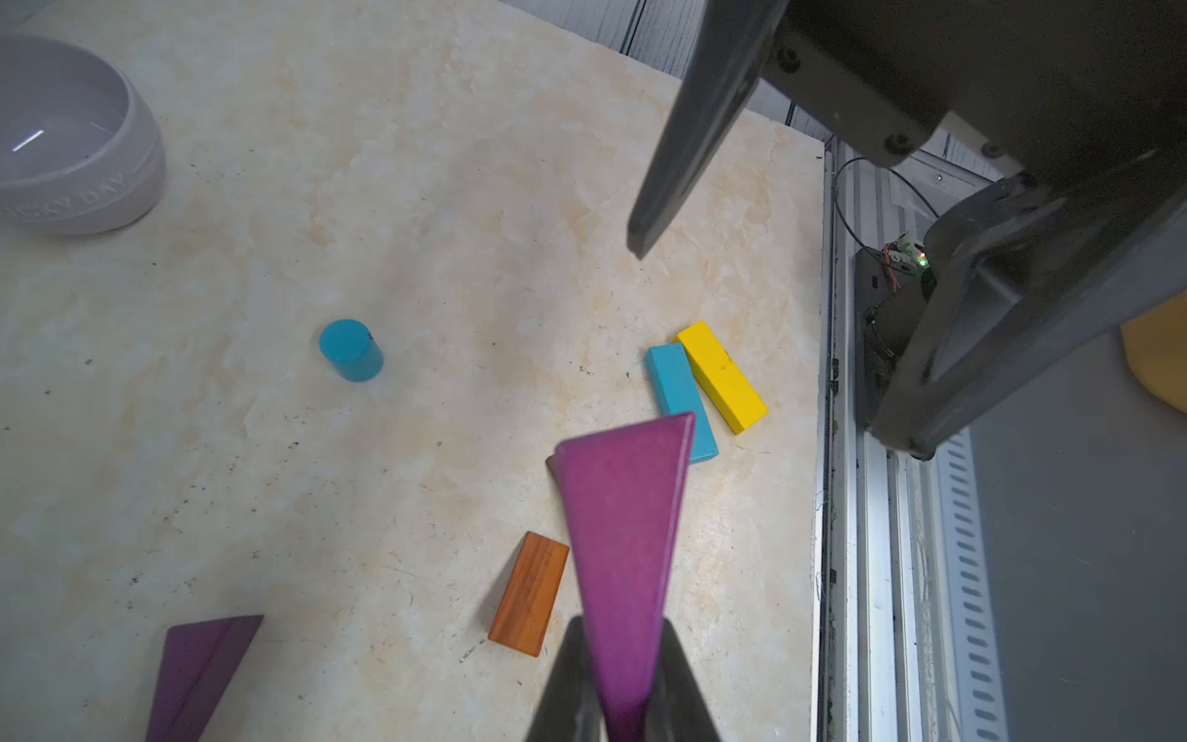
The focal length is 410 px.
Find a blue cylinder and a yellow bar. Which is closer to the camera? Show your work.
Blue cylinder: at (348, 346), depth ≈ 25.2 cm
Yellow bar: at (723, 382), depth ≈ 32.5 cm
Comparison: 25.2 < 32.5
Closer: blue cylinder
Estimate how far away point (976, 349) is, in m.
0.094
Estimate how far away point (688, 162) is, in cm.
8.7
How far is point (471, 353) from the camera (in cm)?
30.1
